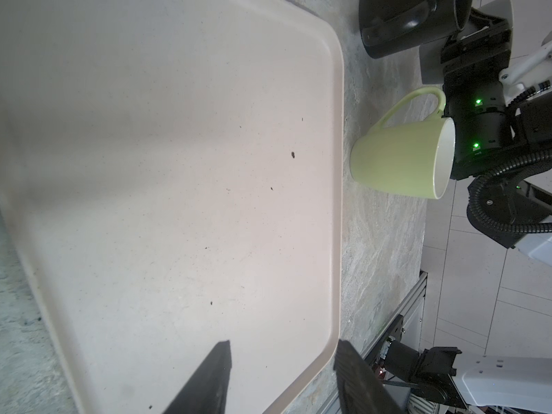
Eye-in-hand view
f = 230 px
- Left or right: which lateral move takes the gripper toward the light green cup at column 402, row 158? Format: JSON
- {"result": "right"}
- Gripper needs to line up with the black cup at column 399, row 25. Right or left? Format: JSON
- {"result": "right"}
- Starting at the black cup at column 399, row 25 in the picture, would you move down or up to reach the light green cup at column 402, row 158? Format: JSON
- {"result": "down"}
